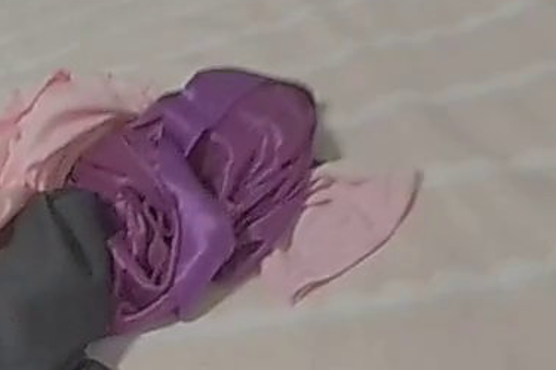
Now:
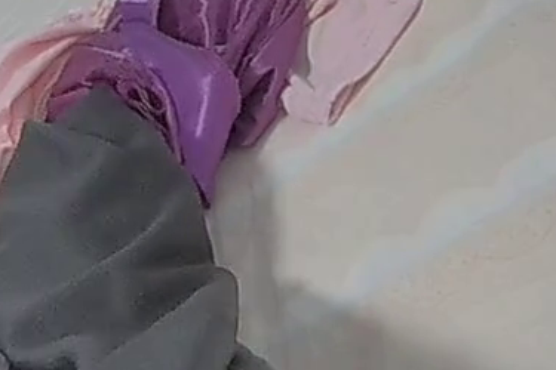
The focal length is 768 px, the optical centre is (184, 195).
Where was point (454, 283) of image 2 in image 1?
out of view
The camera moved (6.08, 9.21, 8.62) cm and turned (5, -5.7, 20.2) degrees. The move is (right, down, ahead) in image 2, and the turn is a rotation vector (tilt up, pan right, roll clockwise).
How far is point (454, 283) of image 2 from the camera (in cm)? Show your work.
Same point in image 1: out of view, so can't triangulate
Depth ≈ 22.0 cm
